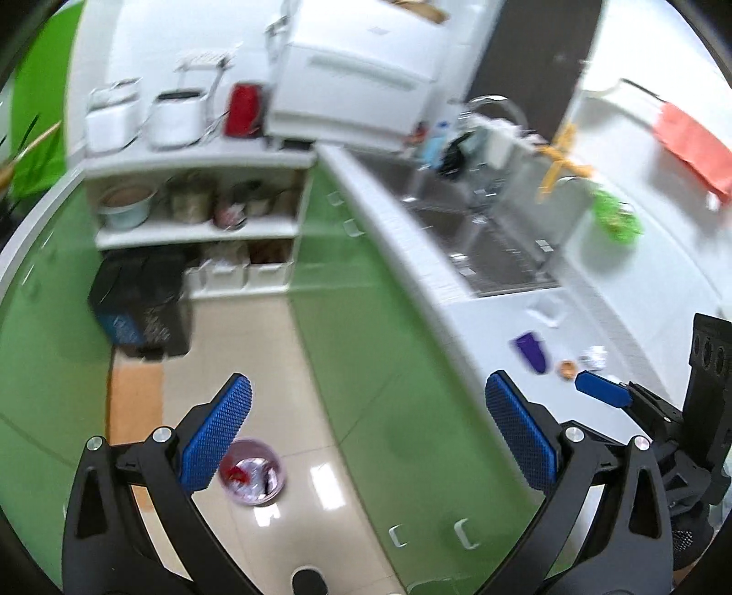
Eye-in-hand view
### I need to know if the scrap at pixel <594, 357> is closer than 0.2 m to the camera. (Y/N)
N

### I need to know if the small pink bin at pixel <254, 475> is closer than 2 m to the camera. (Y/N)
Y

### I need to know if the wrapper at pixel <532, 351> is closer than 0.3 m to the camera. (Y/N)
N

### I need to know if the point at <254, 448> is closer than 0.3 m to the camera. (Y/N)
N

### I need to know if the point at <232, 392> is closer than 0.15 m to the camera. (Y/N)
Y

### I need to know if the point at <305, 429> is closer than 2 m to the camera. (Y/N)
Y

